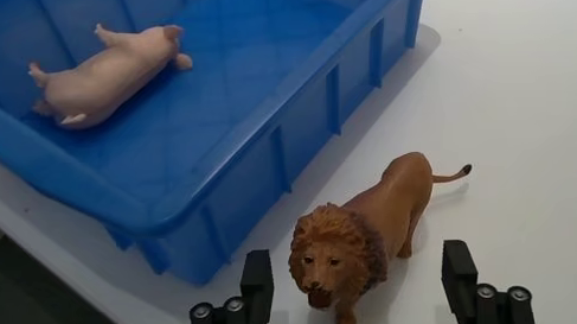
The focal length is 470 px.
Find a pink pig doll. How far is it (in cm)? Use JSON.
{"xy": [109, 75], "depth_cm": 25.1}
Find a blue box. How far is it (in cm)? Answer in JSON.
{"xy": [346, 82], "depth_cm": 24.8}
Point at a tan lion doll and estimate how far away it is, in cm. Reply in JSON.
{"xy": [365, 223], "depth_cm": 16.1}
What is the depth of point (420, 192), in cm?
19.4
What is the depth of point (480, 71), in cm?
30.6
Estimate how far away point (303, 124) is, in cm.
22.4
